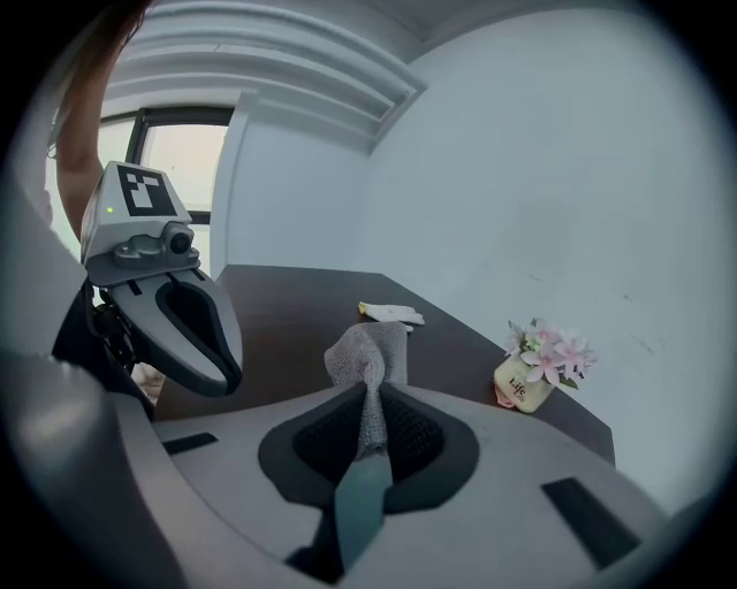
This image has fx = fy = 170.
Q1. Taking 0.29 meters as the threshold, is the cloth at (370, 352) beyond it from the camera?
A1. No

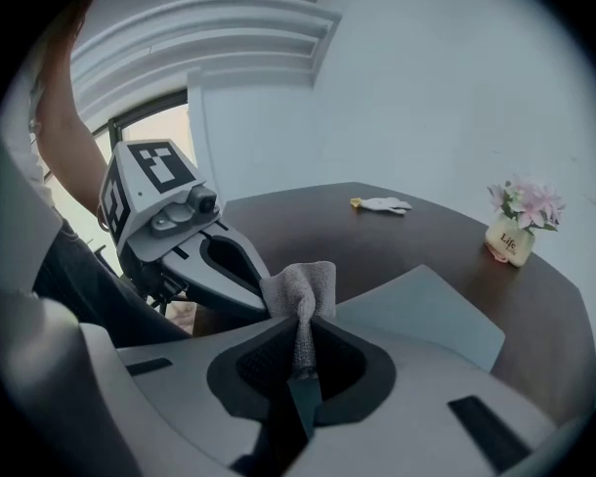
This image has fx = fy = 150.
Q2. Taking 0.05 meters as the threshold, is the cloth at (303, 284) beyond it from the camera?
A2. Yes

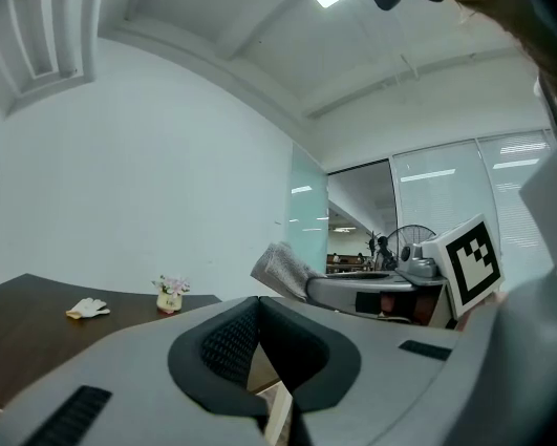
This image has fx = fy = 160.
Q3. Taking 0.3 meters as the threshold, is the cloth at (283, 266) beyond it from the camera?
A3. No

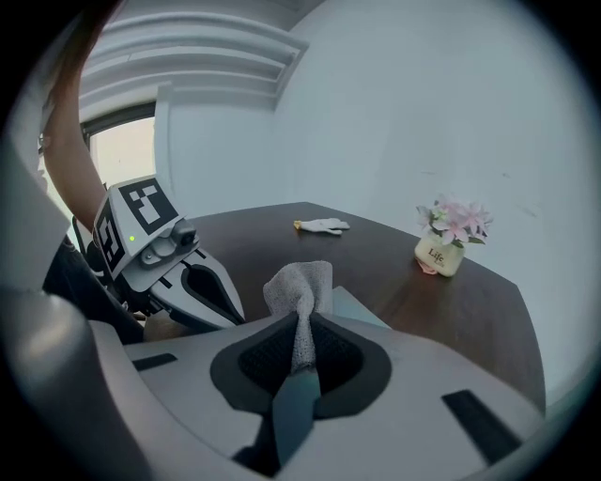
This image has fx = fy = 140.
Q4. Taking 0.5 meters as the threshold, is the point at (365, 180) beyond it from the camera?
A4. Yes

